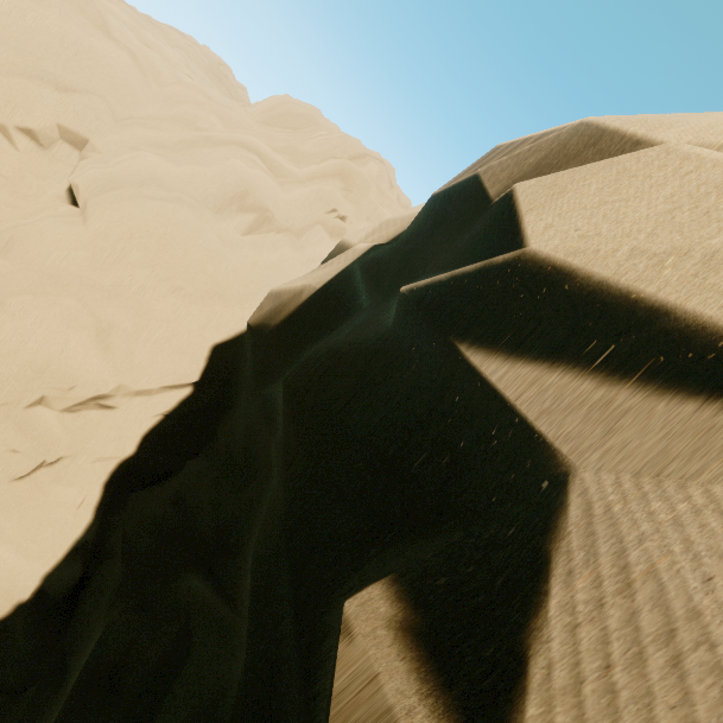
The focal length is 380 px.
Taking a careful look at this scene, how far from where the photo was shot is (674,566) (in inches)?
30.7

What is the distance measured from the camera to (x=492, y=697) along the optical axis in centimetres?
86

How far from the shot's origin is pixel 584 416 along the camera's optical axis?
1089 mm

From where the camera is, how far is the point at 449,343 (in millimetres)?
1609

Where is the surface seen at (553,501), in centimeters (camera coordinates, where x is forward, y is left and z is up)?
(104, -52, -38)

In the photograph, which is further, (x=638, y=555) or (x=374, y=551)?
(x=374, y=551)

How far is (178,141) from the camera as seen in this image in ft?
32.7

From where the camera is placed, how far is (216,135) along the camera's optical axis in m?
10.4

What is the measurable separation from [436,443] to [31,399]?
8.84m

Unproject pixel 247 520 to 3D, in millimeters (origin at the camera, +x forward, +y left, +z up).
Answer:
(4872, 1468, -2038)

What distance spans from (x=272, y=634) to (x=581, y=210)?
2654 mm

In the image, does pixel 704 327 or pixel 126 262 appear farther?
pixel 126 262

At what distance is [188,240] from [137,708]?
7976 millimetres

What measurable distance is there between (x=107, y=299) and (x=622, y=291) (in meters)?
9.01

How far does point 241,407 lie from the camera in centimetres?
809

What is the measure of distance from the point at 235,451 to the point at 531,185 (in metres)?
6.50

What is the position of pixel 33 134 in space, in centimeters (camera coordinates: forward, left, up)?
(927, 808, 560)

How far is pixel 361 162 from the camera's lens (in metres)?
11.7

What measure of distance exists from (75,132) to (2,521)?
30.2 feet

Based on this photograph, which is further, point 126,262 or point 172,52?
point 172,52

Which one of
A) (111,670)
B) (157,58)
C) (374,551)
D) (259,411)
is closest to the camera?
(374,551)

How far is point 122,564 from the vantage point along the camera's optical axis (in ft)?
22.1

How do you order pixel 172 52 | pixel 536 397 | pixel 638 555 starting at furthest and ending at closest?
pixel 172 52 → pixel 536 397 → pixel 638 555
